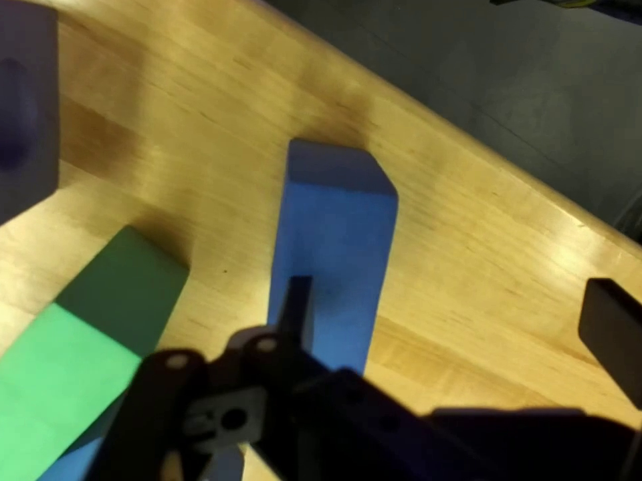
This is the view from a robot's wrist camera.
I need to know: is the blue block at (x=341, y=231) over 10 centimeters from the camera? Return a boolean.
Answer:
true
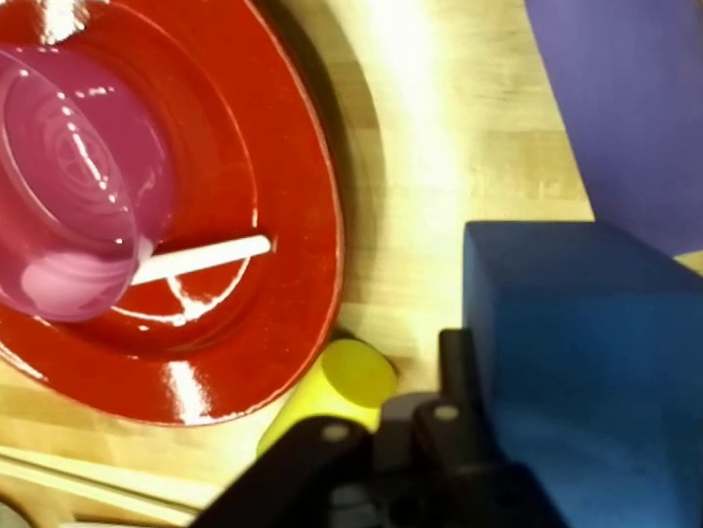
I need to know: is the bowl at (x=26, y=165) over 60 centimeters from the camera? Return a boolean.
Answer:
false
